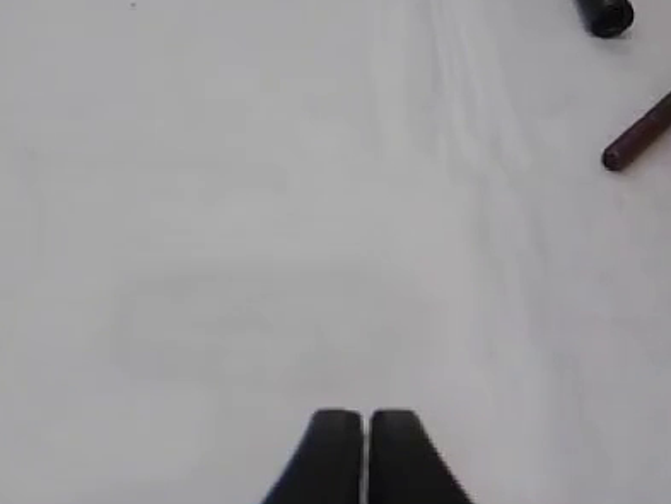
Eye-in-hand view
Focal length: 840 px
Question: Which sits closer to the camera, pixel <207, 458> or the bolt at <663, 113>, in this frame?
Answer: pixel <207, 458>

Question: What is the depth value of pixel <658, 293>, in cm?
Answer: about 26.5 centimetres

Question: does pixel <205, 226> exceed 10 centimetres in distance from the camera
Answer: yes

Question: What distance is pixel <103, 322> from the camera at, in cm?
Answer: about 22.6 centimetres

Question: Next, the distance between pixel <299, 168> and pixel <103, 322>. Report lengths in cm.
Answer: about 8.2 centimetres

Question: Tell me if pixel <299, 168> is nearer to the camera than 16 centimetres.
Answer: no

